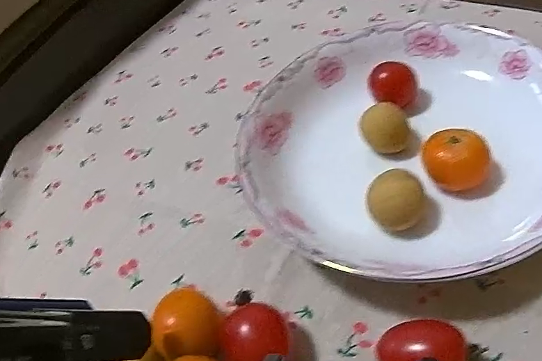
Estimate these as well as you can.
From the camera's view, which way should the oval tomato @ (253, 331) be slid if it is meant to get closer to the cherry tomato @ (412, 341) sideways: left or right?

right

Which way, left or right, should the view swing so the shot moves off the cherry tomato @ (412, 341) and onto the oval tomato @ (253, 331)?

left

